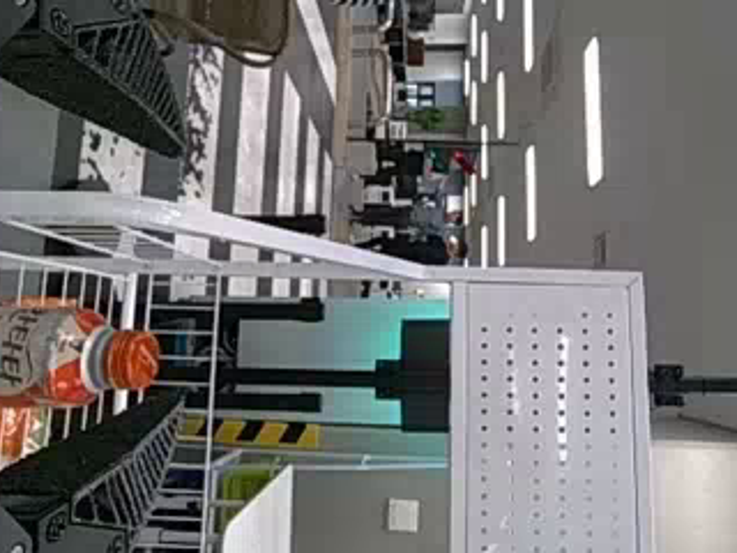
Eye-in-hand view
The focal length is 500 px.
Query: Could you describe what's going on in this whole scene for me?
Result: The picture is turned sideways and shows a large indoor space with long ceiling lights, a striped floor and people in the background. In the foreground is a white rack with wire sides and a perforated panel, holding a bottle with an orange cap. Two dark, ribbed gripper fingers reach in from the edge of the view.
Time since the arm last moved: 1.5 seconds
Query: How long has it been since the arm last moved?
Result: 1.5 seconds
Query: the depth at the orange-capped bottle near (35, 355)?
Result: 0.29 meters
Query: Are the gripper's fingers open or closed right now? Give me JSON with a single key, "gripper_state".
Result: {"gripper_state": "open"}
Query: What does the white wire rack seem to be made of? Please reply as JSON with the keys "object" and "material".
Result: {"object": "white wire rack", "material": "painted or coated metal"}
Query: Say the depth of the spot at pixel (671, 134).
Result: 2.98 meters
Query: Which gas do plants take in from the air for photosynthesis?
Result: Carbon dioxide
